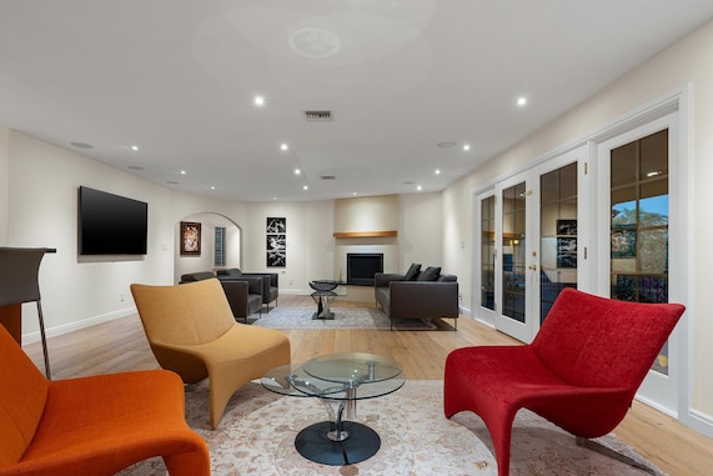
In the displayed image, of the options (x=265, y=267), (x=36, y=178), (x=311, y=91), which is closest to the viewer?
(x=311, y=91)

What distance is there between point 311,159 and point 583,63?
331 centimetres

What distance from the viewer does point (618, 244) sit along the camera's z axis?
9.19 feet

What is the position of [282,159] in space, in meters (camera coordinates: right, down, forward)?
(-1.07, -1.13, 4.93)

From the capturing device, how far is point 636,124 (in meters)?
2.65

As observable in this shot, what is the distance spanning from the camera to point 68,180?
4.46 m

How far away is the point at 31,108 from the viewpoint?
3153mm

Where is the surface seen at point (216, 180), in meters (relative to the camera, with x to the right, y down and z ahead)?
(-2.62, -1.07, 6.33)

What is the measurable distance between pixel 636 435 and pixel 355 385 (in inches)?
68.8

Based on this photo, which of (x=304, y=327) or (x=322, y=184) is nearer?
(x=304, y=327)

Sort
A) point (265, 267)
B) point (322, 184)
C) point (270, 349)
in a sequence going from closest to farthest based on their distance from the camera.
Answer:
point (270, 349) < point (322, 184) < point (265, 267)

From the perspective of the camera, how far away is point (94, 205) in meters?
4.79

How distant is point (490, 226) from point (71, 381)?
4978 millimetres

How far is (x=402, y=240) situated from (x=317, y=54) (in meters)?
5.65

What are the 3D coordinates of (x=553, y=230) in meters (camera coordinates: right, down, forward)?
(2.03, -0.07, 3.61)

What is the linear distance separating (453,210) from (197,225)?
662 cm

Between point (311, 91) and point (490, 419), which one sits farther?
point (311, 91)

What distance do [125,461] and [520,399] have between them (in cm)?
152

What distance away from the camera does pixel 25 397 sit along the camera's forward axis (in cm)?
127

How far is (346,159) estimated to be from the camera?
4.94 m

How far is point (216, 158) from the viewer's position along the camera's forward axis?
16.0 feet

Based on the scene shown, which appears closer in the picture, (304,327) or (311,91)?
(311,91)

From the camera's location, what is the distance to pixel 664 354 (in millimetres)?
2375
